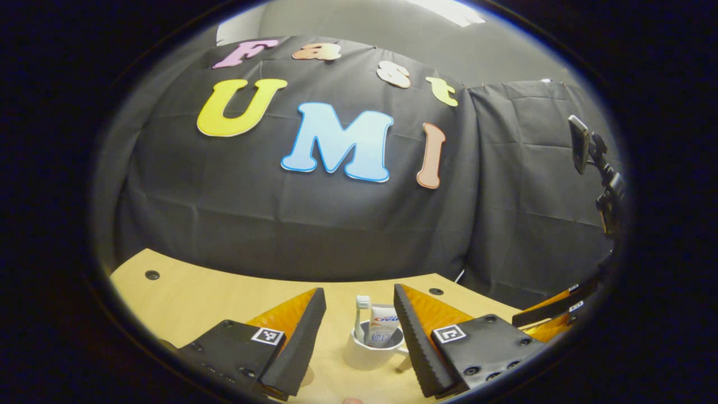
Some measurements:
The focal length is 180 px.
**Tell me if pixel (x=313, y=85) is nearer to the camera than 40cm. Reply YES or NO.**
NO

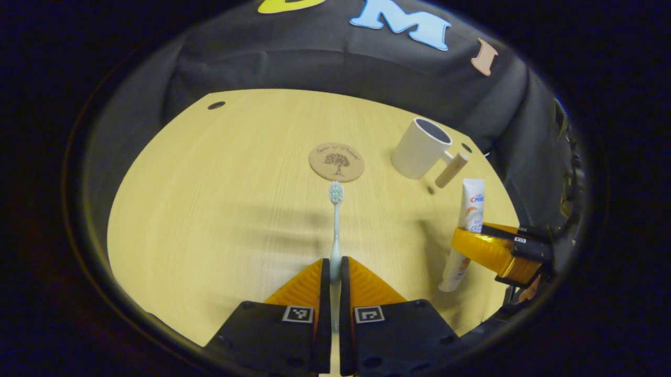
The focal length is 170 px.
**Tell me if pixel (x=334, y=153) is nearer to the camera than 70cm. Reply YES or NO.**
YES

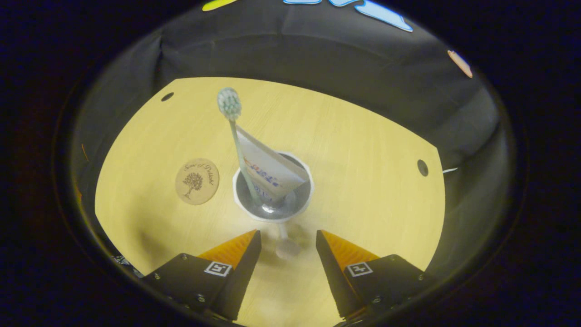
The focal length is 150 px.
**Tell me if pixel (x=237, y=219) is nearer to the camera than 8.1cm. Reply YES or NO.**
NO

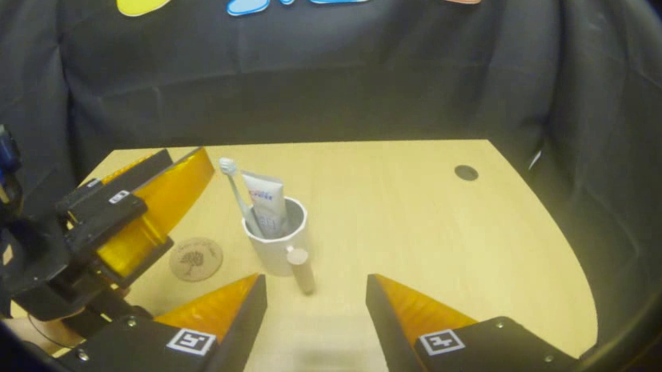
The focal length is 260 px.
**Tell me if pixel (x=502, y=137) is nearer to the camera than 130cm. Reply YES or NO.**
YES

